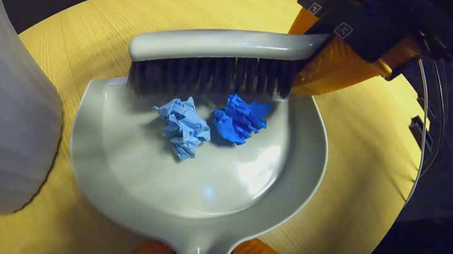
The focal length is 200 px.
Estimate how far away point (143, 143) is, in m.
0.150
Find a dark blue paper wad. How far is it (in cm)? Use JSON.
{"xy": [238, 118], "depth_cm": 13.9}
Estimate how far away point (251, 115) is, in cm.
13.7
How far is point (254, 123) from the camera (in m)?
0.139
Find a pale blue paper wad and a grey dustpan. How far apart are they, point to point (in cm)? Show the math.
Pale blue paper wad: pixel (183, 127), depth ≈ 13.3 cm
Grey dustpan: pixel (151, 178), depth ≈ 14.7 cm
Gap in the image plane ≈ 4.7 cm
Depth gap = 14.7 - 13.3 = 1.4 cm
Straight-line distance = √(gap in the image plane² + depth gap²) = √(4.7² + 1.4²) = 4.9 cm
